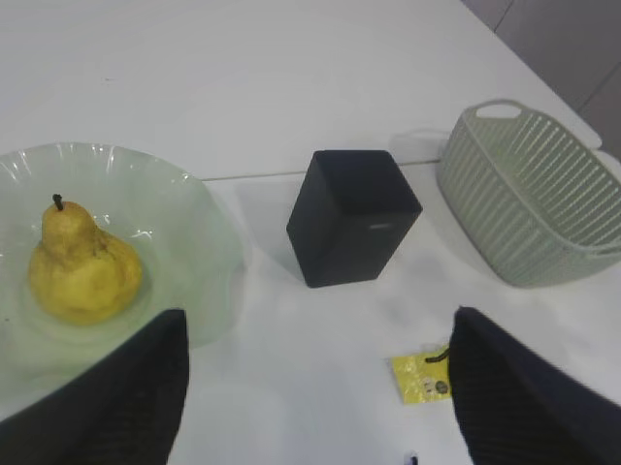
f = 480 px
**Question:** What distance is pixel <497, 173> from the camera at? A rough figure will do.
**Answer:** 47 centimetres

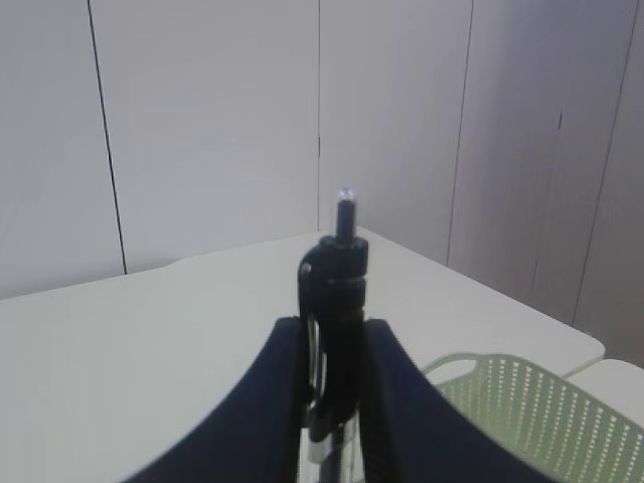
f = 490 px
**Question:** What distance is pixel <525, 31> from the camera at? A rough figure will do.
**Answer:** 124 centimetres

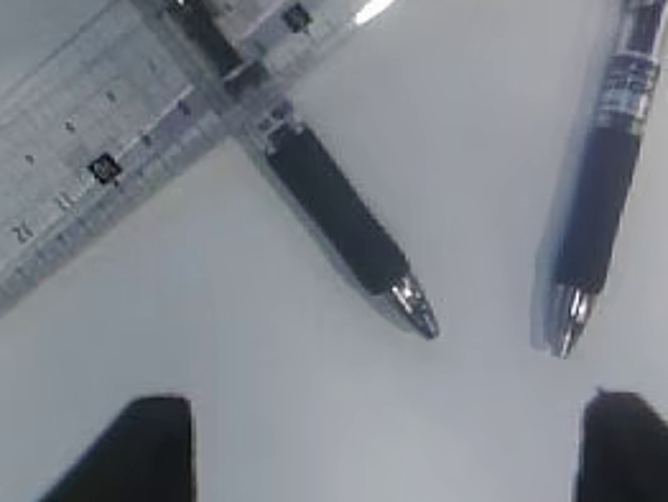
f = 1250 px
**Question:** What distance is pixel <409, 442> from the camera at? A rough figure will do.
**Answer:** 28 centimetres

